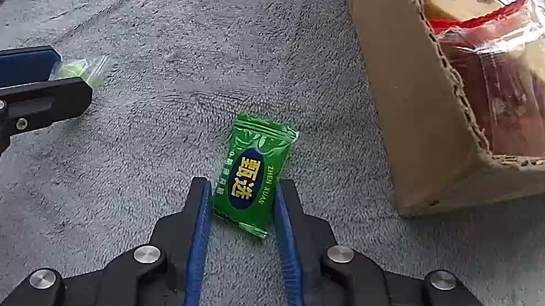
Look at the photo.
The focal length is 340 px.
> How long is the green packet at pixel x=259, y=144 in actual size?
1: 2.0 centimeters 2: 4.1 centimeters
2
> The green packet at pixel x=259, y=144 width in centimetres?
2.0 centimeters
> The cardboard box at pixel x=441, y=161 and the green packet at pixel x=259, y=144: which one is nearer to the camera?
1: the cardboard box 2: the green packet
1
